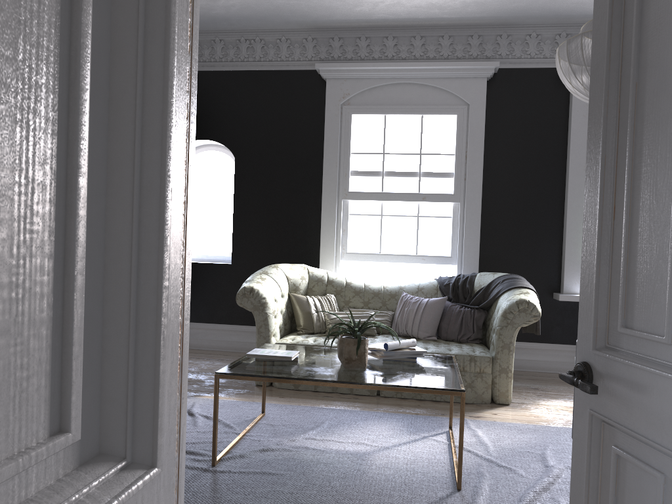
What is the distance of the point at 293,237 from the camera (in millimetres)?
7083

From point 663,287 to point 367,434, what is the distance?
3.08m

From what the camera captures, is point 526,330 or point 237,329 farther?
point 237,329

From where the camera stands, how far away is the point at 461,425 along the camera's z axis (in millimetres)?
3219

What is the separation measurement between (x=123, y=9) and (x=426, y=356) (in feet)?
12.4

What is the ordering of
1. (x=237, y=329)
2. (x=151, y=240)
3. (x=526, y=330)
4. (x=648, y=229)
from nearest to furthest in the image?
(x=151, y=240) < (x=648, y=229) < (x=526, y=330) < (x=237, y=329)

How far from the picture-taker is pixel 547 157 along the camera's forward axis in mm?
6621

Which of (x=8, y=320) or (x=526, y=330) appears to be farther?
(x=526, y=330)

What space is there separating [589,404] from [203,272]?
6134 mm

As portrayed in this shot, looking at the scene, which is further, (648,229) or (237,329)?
(237,329)

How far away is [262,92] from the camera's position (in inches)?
280

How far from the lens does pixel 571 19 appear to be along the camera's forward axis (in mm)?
6324

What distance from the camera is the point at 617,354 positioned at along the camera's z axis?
4.91 feet

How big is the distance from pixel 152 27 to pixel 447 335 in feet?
17.5

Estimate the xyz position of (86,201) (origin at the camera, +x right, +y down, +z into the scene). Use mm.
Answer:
(-249, -62, 581)

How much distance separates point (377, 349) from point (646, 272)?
8.55 ft

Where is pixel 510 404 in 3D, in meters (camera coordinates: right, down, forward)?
(1.55, 1.25, 5.15)

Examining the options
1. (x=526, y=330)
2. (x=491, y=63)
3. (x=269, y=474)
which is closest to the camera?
(x=269, y=474)

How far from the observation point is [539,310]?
5070 millimetres

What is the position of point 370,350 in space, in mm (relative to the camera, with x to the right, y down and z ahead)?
(241, 610, 4073)

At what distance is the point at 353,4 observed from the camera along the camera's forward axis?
20.2ft

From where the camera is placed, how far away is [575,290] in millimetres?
6473

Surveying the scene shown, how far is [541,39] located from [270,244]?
3.92m
